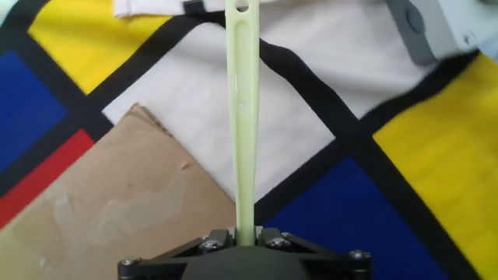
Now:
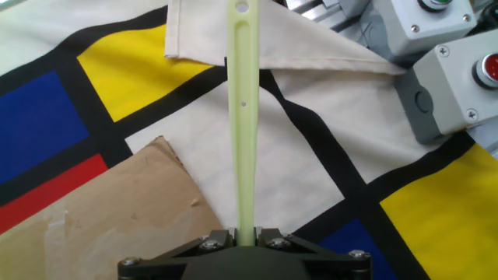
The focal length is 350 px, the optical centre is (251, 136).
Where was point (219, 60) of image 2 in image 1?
[177, 9]
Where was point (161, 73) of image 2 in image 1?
[118, 34]
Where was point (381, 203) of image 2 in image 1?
[374, 136]
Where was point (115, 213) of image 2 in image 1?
[111, 185]
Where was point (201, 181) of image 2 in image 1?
[186, 142]
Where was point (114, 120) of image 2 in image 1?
[87, 92]
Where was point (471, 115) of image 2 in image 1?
[465, 39]
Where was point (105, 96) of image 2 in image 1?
[70, 68]
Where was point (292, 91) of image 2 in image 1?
[267, 25]
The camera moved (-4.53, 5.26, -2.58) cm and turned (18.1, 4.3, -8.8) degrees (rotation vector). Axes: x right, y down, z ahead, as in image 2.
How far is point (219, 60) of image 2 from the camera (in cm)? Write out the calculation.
Match in image 1: (177, 9)
Lens distortion: small
Without the rotation = (177, 9) rotated by (-18.1, -4.3, 8.8) degrees = (166, 112)
Parallax in x = 166 - 219 = -53 px
Pixels from centre = 166 - 251 = -85 px
Depth = (focal length * move right - pixels from centre * move ahead) / parallax = (350 * (-4.53) - (-85) * (-2.58)) / (-53) = (-1585.5 - 219.3) / (-53) = -1804.8 / (-53) = 34.1 cm
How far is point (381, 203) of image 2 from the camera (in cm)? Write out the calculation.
Match in image 1: (374, 136)
Lens distortion: small
Without the rotation = (374, 136) rotated by (-18.1, -4.3, 8.8) degrees = (341, 267)
Parallax in y = 267 - 203 = 64 px
Pixels from centre = 267 - 136 = 131 px
Depth = (focal length * move down - pixels from centre * move ahead) / parallax = (350 * 5.26 - 131 * (-2.58)) / 64 = (1841 - (-337.98)) / 64 = 2178.98 / 64 = 34.0 cm
